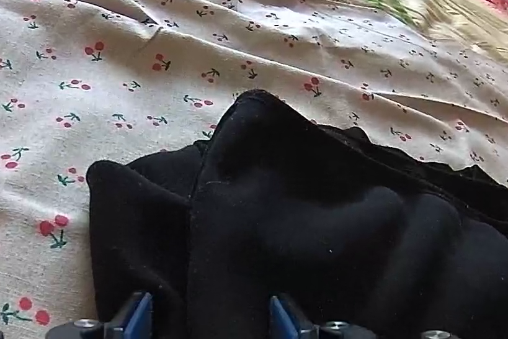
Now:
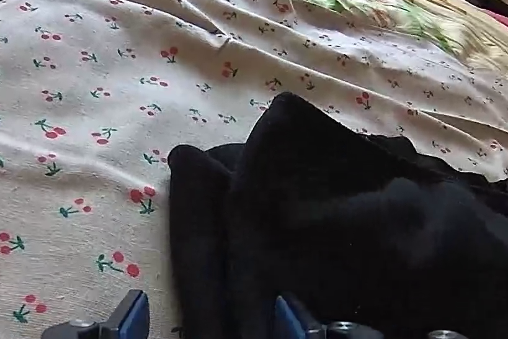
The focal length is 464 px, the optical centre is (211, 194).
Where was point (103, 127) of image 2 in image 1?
[14, 147]
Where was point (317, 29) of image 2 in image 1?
[263, 7]
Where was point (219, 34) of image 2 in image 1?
[151, 23]
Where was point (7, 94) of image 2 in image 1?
out of view
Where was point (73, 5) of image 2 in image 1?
out of view
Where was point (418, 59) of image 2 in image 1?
[375, 35]
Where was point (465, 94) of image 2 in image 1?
[427, 70]
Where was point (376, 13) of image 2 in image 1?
out of view
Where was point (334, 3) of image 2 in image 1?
out of view
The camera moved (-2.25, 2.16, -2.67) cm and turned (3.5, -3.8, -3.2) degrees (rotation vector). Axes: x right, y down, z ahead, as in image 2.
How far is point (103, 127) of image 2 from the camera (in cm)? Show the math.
Match in image 1: (14, 147)
Lens distortion: too large to triangulate
Depth by eye ≈ 24.5 cm
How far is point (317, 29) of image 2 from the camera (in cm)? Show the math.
Match in image 1: (263, 7)
Lens distortion: too large to triangulate
Depth by eye ≈ 47.9 cm
